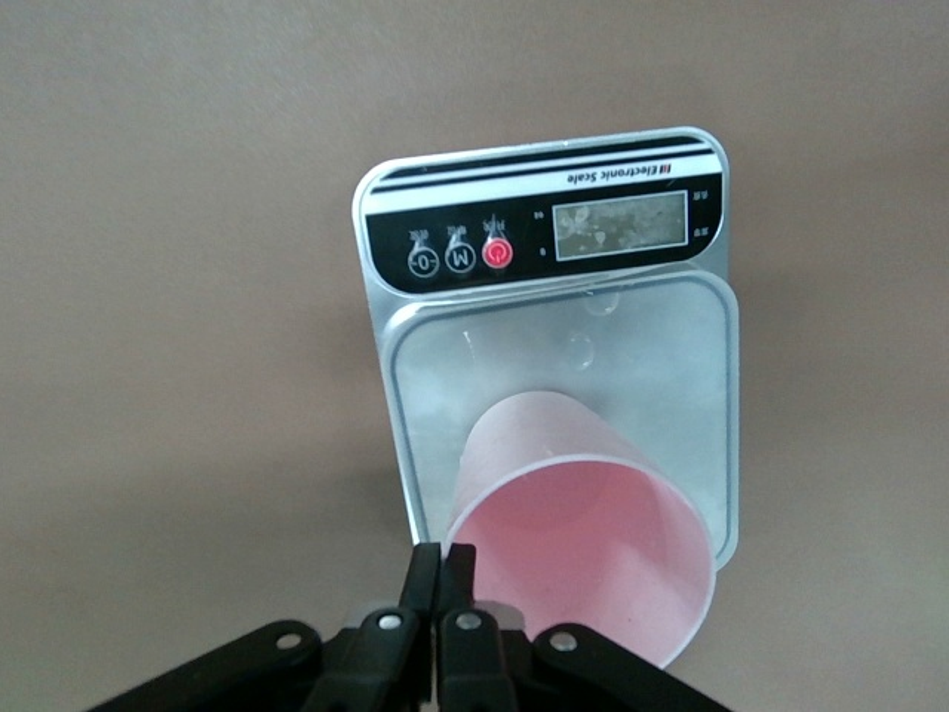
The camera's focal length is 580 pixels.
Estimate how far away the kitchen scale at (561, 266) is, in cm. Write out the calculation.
True size ≈ 14.5 cm
Edge pixels: (382, 370), (737, 345)
Size in the image = √((737 - 382)² + (370 - 345)²) = 356 px
Depth = focal length · true size / size in the image = 580 · 14.5 / 356 = 23.6 cm
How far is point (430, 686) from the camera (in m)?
0.128
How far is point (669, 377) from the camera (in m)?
0.238
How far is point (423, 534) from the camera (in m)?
0.248
